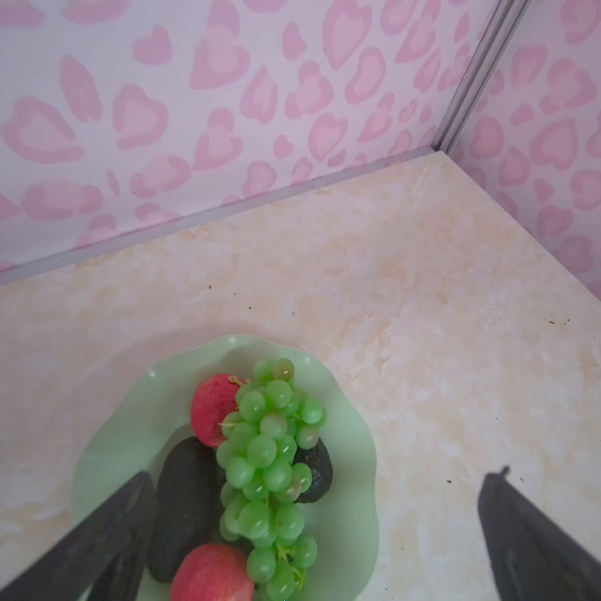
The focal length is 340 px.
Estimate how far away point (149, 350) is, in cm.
35.8
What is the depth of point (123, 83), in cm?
33.0
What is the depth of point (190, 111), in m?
0.38
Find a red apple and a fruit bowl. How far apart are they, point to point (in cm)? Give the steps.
Red apple: at (211, 574), depth ≈ 21.4 cm
Fruit bowl: at (147, 424), depth ≈ 28.2 cm
Offset across the image ≈ 9.9 cm
Depth offset = 28.2 − 21.4 = 6.8 cm
Straight-line distance = √(offset across the image² + depth offset²) = √(9.9² + 6.8²) = 12.0 cm
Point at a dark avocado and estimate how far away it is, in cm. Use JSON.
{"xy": [188, 485], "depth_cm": 26.1}
